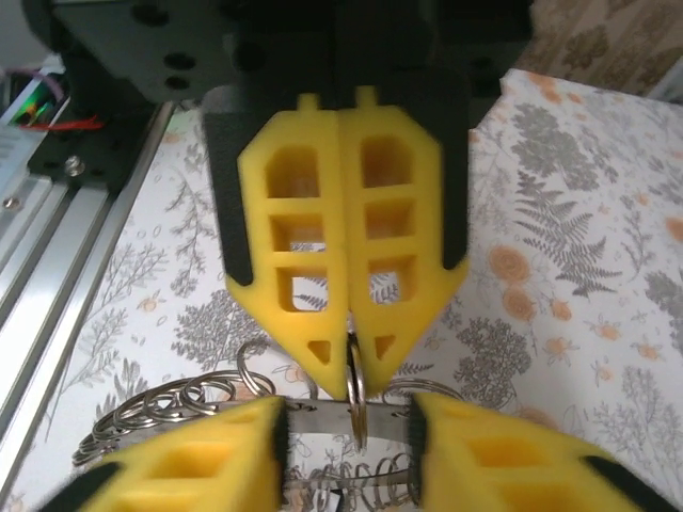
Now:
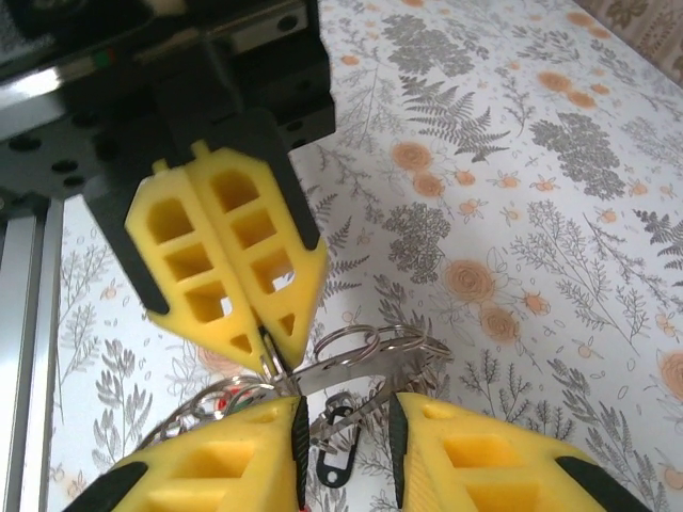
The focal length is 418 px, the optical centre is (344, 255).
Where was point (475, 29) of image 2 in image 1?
[609, 146]
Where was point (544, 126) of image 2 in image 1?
[661, 280]
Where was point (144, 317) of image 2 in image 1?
[174, 347]
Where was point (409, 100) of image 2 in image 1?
[521, 200]
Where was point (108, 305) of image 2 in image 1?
[142, 318]
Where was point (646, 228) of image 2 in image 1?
out of view
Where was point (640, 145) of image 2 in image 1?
out of view
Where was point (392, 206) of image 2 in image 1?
[473, 315]
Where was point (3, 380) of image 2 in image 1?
[6, 364]
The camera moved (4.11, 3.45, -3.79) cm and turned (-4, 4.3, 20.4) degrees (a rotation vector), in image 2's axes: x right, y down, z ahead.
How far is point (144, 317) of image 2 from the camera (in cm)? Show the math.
Same point in image 1: (174, 347)
Lens distortion: small
With the camera's turn undone = (174, 347) rotated by (4, -4.3, -20.4) degrees = (179, 379)
Disparity in y = 379 − 317 = 62 px
Pixels from centre = 379 − 255 = 124 px
Depth = (focal length × move down − pixels from centre × move ahead) ÷ disparity = (418 × 3.45 − 124 × (-3.79)) ÷ 62 = (1442.1 − (-469.96)) ÷ 62 = 1912.06 ÷ 62 = 30.8 cm
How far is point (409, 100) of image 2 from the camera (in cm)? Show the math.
Same point in image 1: (521, 200)
Lens distortion: small
With the camera's turn undone = (521, 200) rotated by (4, -4.3, -20.4) degrees = (454, 120)
Disparity in x = 454 − 409 = 45 px
Pixels from centre = 454 − 344 = 110 px
Depth = (focal length × move right − pixels from centre × move ahead) ÷ disparity = (418 × 4.11 − 110 × (-3.79)) ÷ 45 = (1717.98 − (-416.9)) ÷ 45 = 2134.88 ÷ 45 = 47.4 cm
